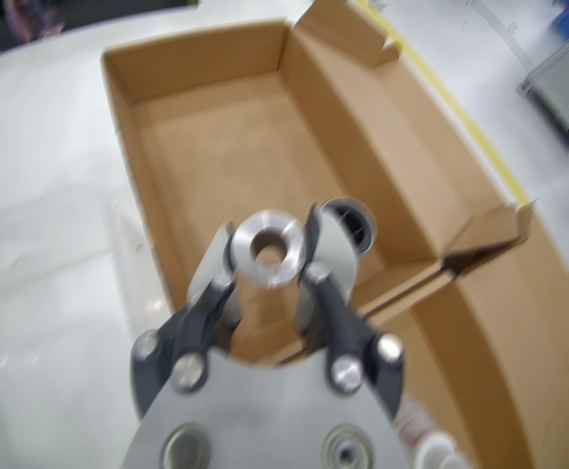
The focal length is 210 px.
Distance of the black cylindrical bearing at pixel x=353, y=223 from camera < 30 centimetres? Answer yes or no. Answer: yes
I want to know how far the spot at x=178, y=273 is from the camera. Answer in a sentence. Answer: Relative to the camera, the spot at x=178, y=273 sits at a depth of 17.8 centimetres.
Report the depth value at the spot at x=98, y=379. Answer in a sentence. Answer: From the viewpoint of this photo, the spot at x=98, y=379 is 17.5 centimetres away.
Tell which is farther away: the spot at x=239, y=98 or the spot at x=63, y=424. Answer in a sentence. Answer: Ranking the spot at x=239, y=98 and the spot at x=63, y=424 by depth, the farther comes out as the spot at x=239, y=98.
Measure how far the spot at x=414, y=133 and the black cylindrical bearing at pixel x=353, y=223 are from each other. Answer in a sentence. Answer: Measured in 3D, the distance from the spot at x=414, y=133 to the black cylindrical bearing at pixel x=353, y=223 is 26.1 centimetres.
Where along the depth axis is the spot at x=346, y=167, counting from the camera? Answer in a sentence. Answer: The spot at x=346, y=167 has a depth from the camera of 24.5 centimetres.
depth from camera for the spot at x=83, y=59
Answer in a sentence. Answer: From the viewpoint of this photo, the spot at x=83, y=59 is 27.0 centimetres away.
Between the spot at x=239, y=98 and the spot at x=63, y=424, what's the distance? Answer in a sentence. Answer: A string stretched from the spot at x=239, y=98 to the spot at x=63, y=424 would measure 38.8 centimetres.
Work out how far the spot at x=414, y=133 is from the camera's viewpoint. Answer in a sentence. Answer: The image puts the spot at x=414, y=133 at a depth of 32.7 centimetres.
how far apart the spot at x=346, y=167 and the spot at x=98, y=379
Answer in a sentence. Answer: In the real scene, the spot at x=346, y=167 and the spot at x=98, y=379 are separated by 32.2 centimetres, point to point.
